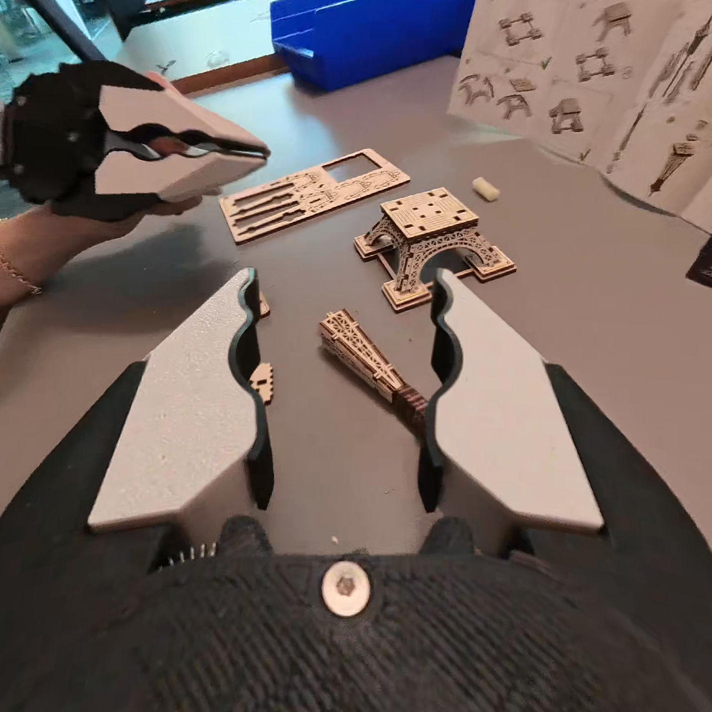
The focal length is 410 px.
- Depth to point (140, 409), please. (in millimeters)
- Somewhere near 79 mm.
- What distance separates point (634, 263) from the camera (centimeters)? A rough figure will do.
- 25 cm, roughly.
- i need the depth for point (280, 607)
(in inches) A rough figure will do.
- About 2 in.
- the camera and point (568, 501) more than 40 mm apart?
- Yes
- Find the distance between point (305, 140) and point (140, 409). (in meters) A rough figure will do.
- It comes to 0.46 m.
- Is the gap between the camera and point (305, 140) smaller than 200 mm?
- No
